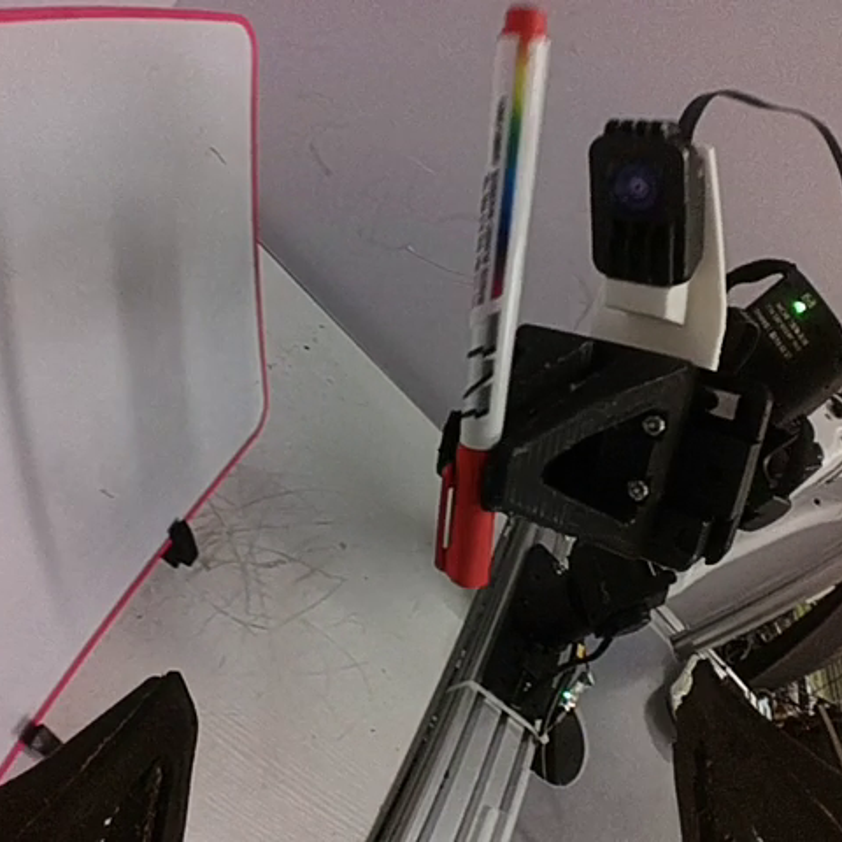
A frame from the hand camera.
Across and up/down, how far is the red cap at (525, 21) from where the TCP is pointing?
(A) right: 0.017 m; up: 0.113 m
(B) right: 0.017 m; down: 0.113 m

A

How far to go forward till I'm level with the marker at (465, 527)?
(A) 0.029 m
(B) 0.061 m
(C) 0.014 m

B

need to line the fingers up with the whiteboard at (79, 372), which way, left or right?
(A) left
(B) right

A

How far does the hand need to go straight ahead to be even with the whiteboard at (79, 372)?
(A) 0.350 m
(B) 0.162 m
(C) 0.075 m

B

